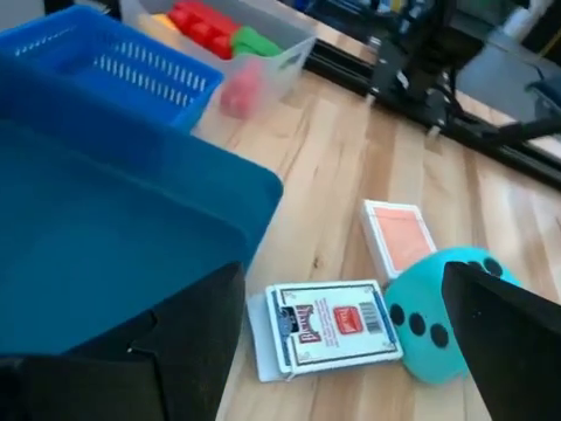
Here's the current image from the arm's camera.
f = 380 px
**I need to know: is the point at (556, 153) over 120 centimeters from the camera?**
No

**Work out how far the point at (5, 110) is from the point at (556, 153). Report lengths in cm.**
78 centimeters

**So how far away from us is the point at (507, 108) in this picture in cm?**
261 centimeters

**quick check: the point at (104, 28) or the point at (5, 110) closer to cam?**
The point at (5, 110)

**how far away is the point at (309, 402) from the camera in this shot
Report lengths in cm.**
25 centimeters

